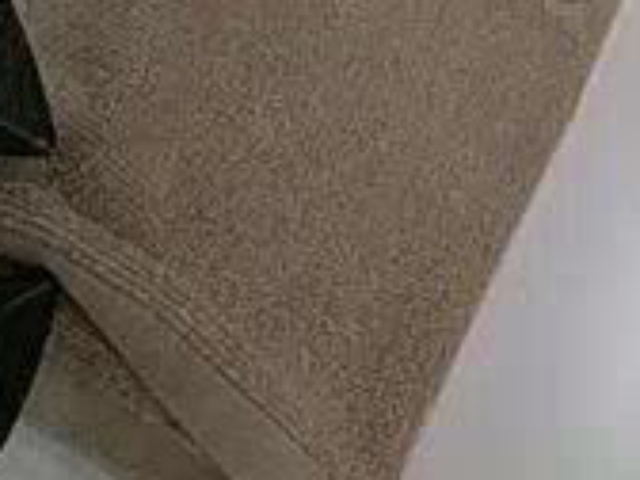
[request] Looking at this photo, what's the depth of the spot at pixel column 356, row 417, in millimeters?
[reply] ~208 mm.
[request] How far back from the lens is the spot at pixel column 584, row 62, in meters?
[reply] ~0.278 m.
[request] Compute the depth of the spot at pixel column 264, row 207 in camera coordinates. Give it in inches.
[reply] ~8.6 in.
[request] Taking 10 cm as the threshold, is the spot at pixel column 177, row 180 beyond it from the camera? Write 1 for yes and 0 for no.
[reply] 1
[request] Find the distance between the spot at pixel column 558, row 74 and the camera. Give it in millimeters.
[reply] ~272 mm.
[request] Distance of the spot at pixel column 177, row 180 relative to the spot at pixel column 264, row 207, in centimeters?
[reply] ~2.4 cm.
